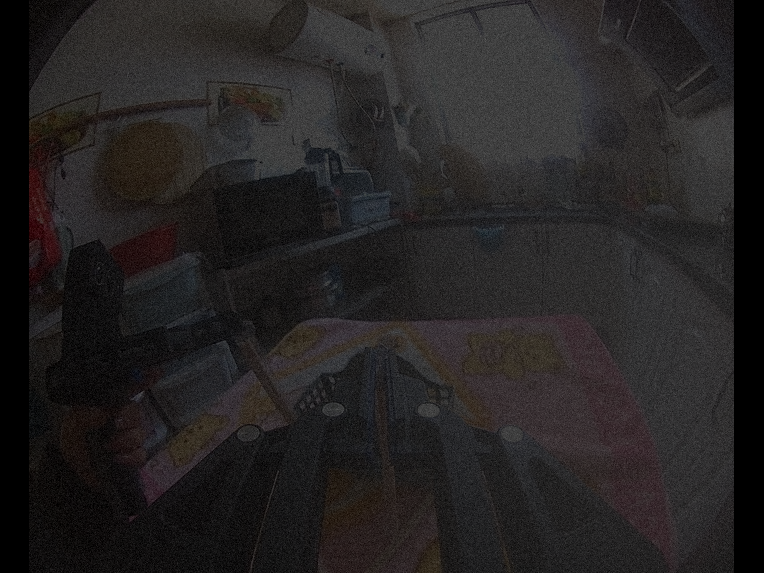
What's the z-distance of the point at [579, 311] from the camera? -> 1224 mm
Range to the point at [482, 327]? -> 611 mm
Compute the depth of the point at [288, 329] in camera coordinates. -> 1138 mm
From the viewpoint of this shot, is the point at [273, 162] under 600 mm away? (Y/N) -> N
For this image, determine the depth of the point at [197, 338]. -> 164 mm
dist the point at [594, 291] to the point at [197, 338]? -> 1634 mm
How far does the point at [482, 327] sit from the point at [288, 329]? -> 837 mm
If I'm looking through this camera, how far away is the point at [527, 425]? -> 310 mm
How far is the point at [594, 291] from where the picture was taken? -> 1136 mm
